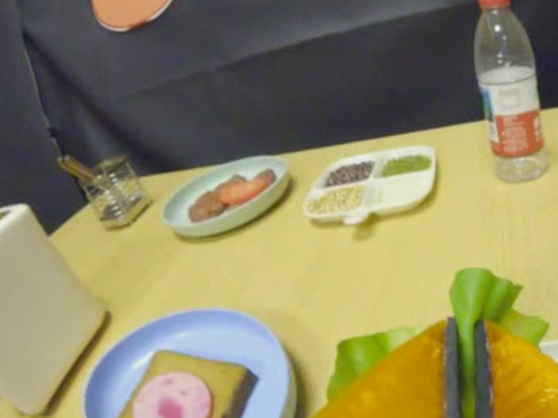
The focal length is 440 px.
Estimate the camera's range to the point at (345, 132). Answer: 33 in
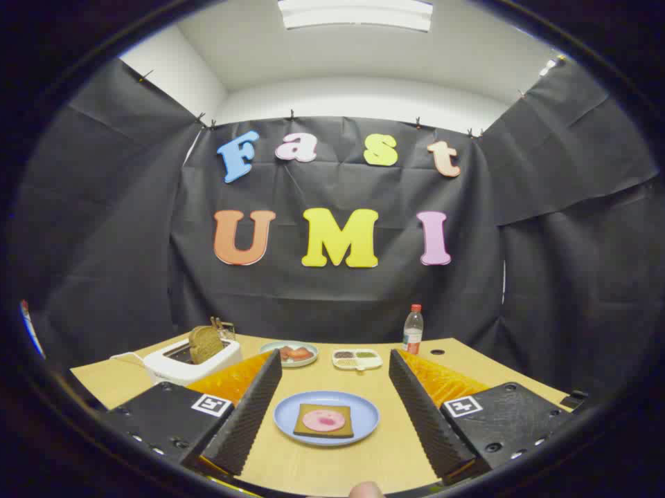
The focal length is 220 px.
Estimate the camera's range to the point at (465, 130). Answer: 44 in
